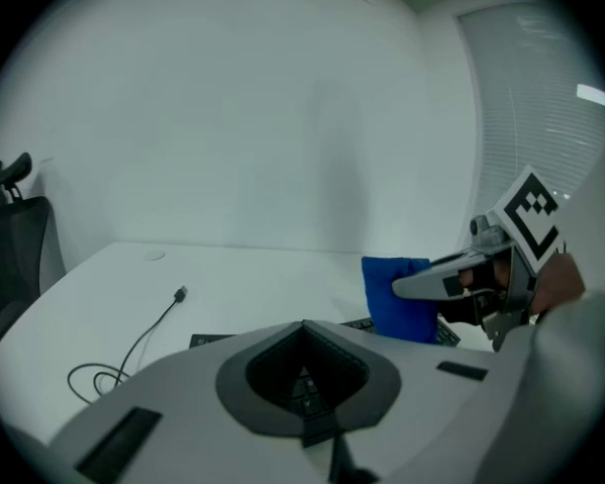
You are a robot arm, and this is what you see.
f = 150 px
Q: Given the cloth seen at column 388, row 302 and the point at column 346, row 287, return the one closer to the camera.
A: the cloth seen at column 388, row 302
Q: How much distance separates the camera from the point at column 300, row 382? A rough figure will do.
A: about 117mm
Q: Please report the distance between the lens and the point at column 406, row 161. A rough figure will do.
A: about 552mm
Q: please estimate depth for the point at column 196, row 233
A rough figure will do.
A: about 396mm
